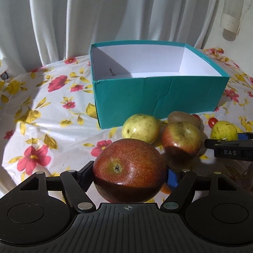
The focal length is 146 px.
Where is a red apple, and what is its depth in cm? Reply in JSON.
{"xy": [128, 171], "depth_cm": 10.4}
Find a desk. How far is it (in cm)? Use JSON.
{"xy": [36, 121], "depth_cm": 29.7}
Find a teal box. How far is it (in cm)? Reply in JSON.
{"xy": [158, 97], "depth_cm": 25.0}
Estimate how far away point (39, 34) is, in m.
0.34
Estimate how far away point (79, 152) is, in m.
0.25
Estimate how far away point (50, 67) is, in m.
0.45
